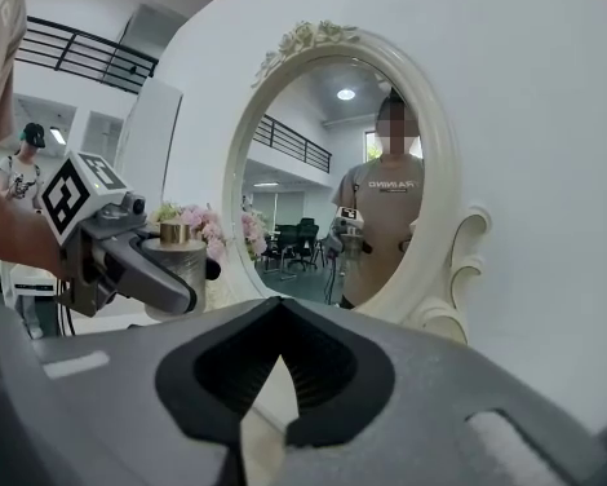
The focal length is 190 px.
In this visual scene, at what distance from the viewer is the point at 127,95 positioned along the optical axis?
1.588 m

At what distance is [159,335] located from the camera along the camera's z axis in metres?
0.057

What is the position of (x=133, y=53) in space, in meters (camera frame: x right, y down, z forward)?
(-2.633, -2.823, 1.461)

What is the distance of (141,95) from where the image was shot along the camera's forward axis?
66.2 cm

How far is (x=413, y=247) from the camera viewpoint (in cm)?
24.1

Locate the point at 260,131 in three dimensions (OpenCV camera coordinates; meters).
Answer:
(-0.114, -0.298, 0.460)

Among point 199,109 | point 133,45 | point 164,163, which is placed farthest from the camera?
point 133,45

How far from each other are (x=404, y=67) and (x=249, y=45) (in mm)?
584

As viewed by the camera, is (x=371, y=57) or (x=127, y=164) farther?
(x=127, y=164)

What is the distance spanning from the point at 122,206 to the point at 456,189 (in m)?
0.383

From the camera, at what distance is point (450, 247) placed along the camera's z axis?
21.5 centimetres

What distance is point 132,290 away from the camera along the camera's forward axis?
0.433 feet

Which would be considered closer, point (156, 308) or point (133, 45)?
point (156, 308)

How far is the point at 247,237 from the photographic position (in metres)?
0.514

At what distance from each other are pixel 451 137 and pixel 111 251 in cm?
38.5

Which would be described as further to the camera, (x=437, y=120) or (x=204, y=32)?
(x=204, y=32)

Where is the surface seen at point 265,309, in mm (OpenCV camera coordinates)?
(-19, 35, 102)

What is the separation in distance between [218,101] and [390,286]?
2.536ft

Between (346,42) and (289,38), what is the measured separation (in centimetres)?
15.1

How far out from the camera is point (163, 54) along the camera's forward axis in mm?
1609

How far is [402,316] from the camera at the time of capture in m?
0.254

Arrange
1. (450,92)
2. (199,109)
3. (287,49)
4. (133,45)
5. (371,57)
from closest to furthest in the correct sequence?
(450,92)
(371,57)
(287,49)
(199,109)
(133,45)

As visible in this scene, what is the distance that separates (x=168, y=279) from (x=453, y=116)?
14.57 inches
